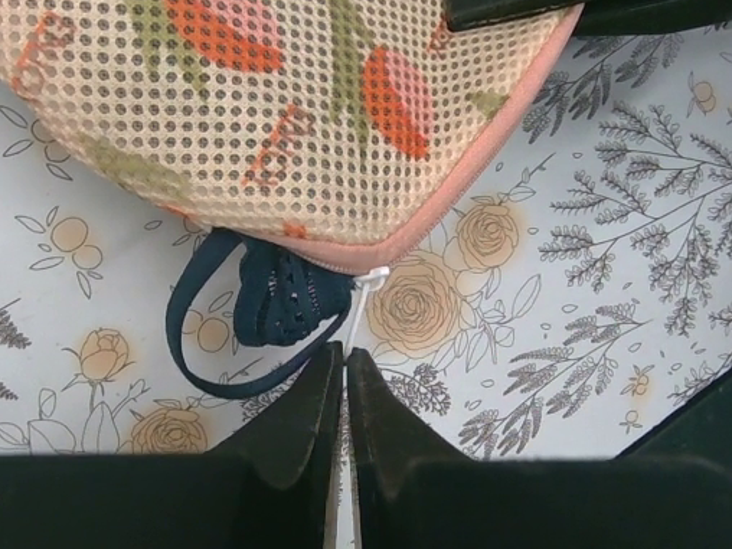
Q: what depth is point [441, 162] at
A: 0.141 m.
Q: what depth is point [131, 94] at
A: 0.119 m.
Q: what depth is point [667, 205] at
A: 0.250 m.
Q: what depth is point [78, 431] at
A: 0.196 m.
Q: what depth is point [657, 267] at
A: 0.250 m.
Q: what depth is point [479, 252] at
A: 0.230 m.
